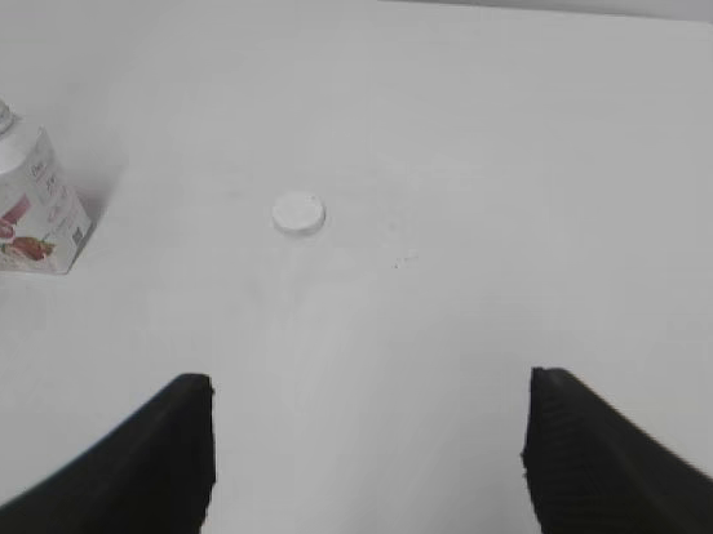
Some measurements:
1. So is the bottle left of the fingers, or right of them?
Aligning the TCP with the bottle requires a shift to the left.
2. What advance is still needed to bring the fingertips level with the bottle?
The approach-axis offset between the TCP and the bottle is 29.9 cm.
